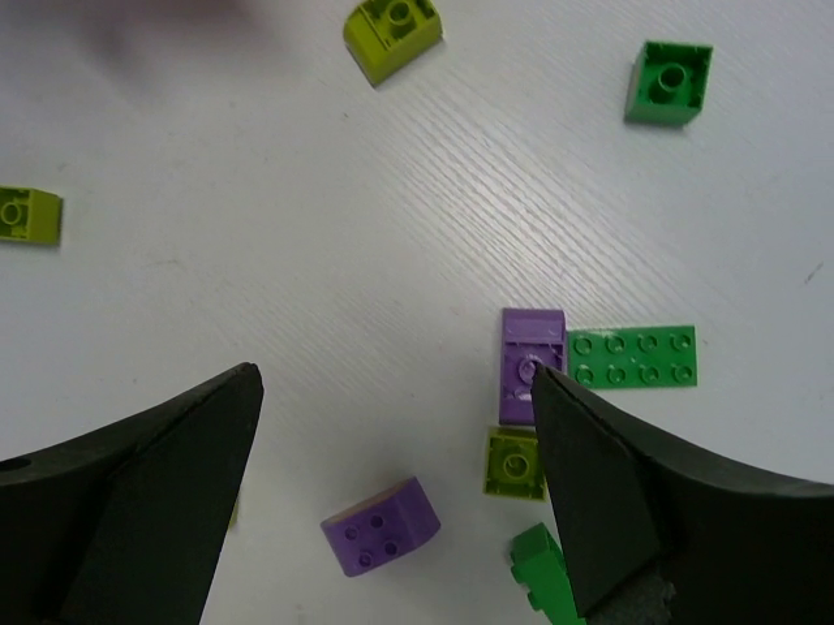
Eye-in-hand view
The dark green studded plastic brick at x=620, y=357 never gets reached by a sideways scan starting at the image centre if the scan goes which way, right or left?
1) right
2) left
2) left

From which side should air be blown at the dark green studded plastic brick at x=620, y=357 to move it away from the photo's middle, right or left?
1) right
2) left
2) left

Counting the small green square brick at x=667, y=90 and the purple plastic brick at x=383, y=527, how many lie further left in the image than the purple plastic brick at x=383, y=527: one or none?
1) none
2) one
1) none

